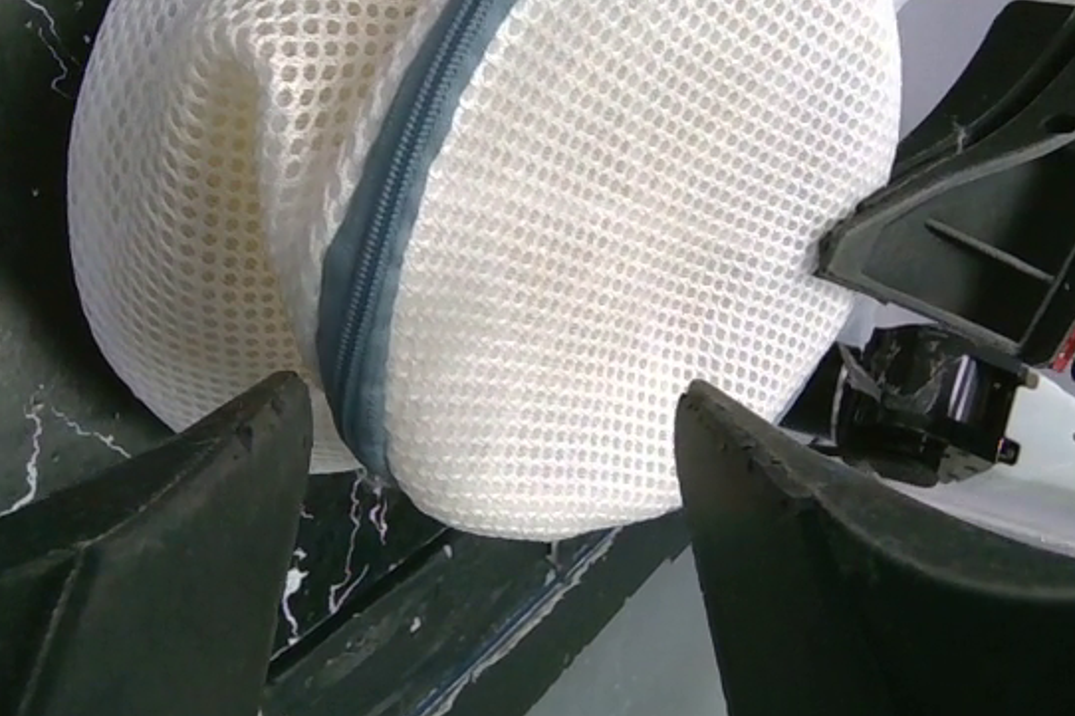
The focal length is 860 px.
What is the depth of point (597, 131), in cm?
17.0
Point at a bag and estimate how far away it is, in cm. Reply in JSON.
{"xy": [484, 123], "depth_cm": 15.2}
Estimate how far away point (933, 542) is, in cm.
7.4
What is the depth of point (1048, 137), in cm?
22.9
